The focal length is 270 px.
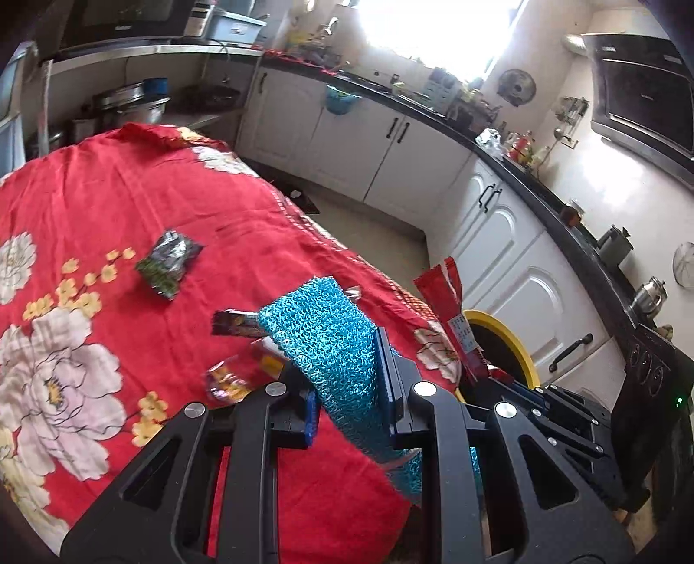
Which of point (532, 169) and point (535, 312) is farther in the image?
point (532, 169)

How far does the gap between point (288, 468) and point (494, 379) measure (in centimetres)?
16.3

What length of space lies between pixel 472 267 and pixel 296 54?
1721 millimetres

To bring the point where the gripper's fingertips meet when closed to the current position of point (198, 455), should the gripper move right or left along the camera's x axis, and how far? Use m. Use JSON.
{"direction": "left", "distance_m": 0.038}

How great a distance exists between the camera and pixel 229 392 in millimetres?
179

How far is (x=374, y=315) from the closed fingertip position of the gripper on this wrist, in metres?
0.185

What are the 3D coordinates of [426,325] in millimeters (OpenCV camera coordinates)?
(99, 61, 319)

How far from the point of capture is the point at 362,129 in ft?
4.179

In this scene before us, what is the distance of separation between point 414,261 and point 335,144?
80.1cm

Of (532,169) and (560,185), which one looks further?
(532,169)

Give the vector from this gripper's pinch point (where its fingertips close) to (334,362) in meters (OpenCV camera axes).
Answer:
(-0.004, -0.005, -0.042)

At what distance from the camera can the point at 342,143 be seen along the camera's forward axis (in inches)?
52.82

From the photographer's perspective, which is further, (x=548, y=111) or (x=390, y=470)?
(x=548, y=111)

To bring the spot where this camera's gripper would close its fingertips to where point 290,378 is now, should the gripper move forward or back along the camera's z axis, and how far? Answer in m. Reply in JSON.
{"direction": "back", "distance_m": 0.043}

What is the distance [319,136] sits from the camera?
1.330 meters

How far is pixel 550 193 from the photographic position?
2.711 ft

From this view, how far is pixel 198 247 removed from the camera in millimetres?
251

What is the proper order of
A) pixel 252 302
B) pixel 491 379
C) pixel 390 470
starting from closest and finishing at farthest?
pixel 390 470 < pixel 491 379 < pixel 252 302

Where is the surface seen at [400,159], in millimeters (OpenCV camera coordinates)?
(295, -644, 1349)

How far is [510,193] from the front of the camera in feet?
2.727

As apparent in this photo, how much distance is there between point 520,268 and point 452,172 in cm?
86.7

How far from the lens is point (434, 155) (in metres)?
1.301

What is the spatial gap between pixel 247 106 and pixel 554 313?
1.663 metres

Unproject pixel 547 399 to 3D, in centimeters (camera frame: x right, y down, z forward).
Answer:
(15.3, 9.4, 14.5)

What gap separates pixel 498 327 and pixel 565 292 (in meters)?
0.210

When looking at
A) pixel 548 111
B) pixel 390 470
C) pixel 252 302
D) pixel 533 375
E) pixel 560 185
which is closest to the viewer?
pixel 390 470

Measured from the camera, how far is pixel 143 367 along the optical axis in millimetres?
162
